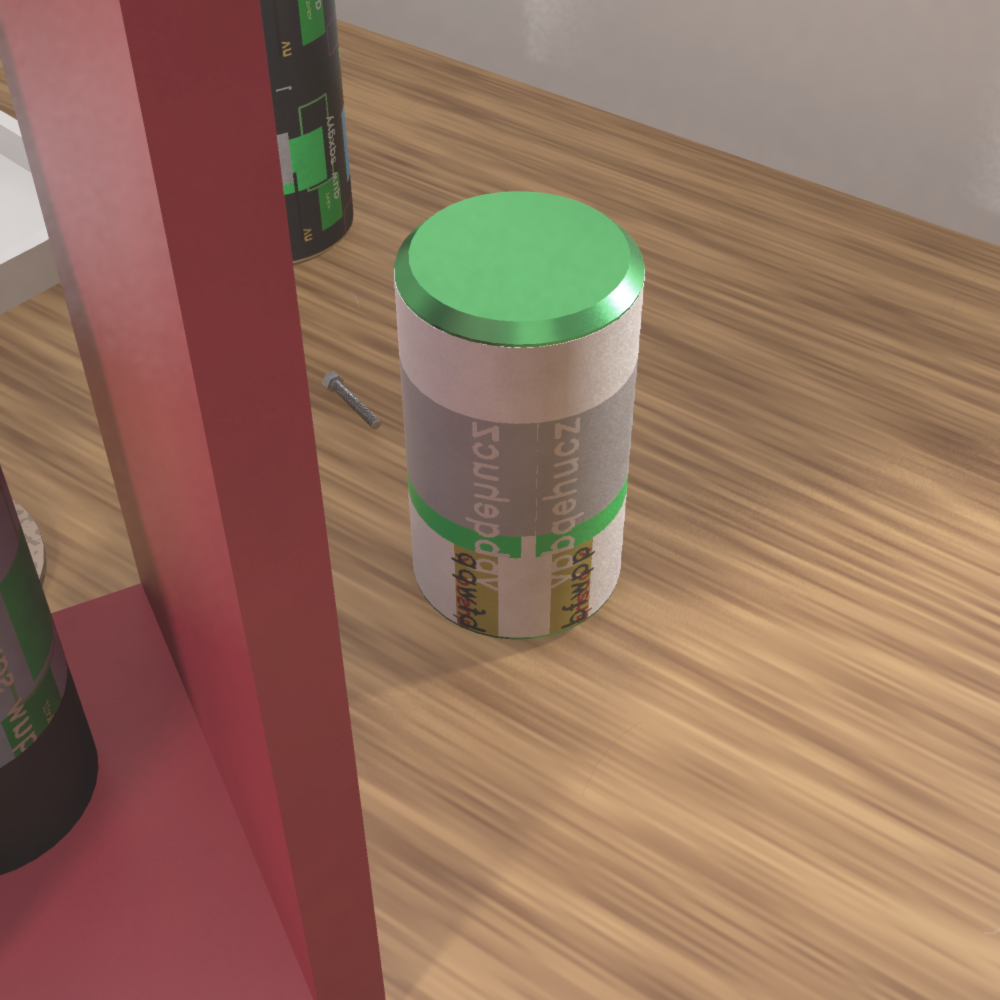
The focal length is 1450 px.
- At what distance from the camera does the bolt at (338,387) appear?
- 52.0 cm.
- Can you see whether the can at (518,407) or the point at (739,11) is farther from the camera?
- The point at (739,11).
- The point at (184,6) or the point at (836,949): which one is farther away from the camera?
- The point at (836,949).
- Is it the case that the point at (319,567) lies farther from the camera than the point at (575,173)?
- No.
